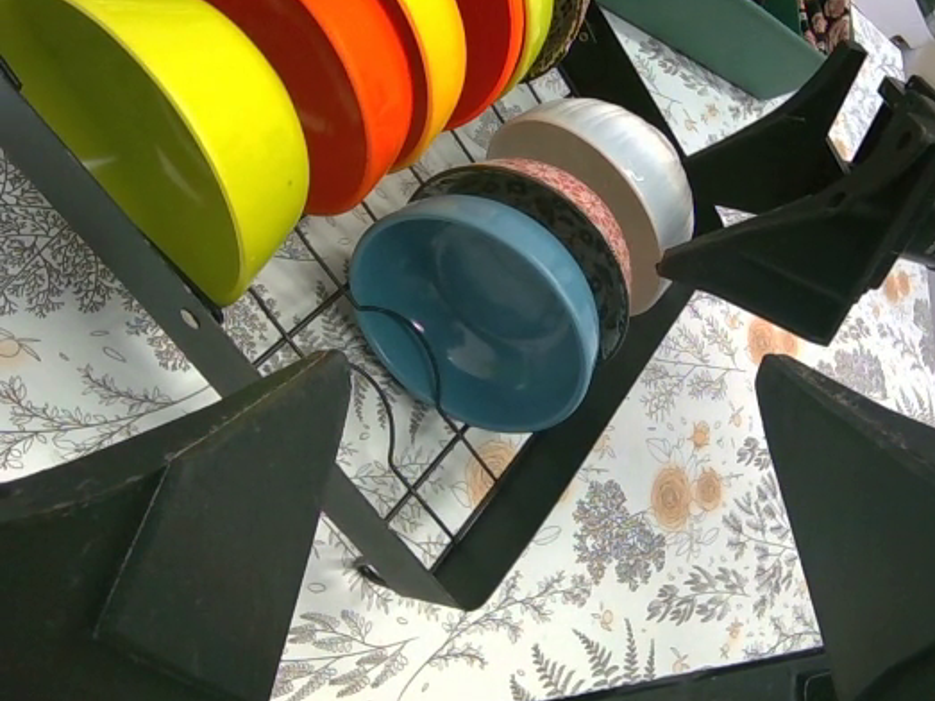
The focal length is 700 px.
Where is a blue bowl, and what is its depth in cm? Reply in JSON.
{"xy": [494, 294], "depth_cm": 32.6}
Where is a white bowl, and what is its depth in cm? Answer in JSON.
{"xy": [590, 138], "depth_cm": 30.9}
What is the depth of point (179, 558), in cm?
8.5
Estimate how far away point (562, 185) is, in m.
0.292
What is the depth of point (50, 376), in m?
0.256
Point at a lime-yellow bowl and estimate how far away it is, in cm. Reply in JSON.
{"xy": [172, 61], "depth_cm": 19.3}
